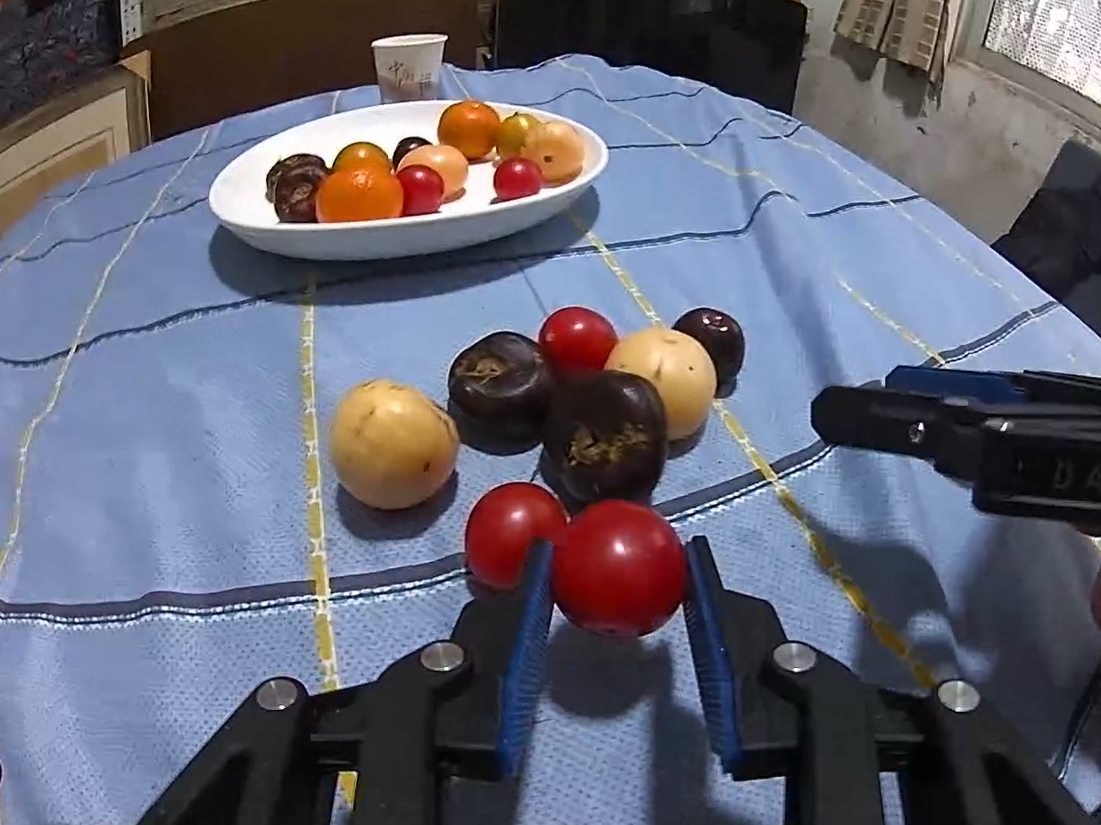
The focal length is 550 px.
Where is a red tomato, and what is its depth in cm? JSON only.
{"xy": [621, 565], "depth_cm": 10.4}
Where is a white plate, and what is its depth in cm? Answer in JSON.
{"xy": [472, 219], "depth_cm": 23.2}
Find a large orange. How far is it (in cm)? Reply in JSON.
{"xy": [368, 191], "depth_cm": 23.0}
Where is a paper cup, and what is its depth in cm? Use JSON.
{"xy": [408, 62], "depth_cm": 39.5}
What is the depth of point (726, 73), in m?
1.373
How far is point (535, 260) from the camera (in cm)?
27.5
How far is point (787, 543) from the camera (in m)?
0.174
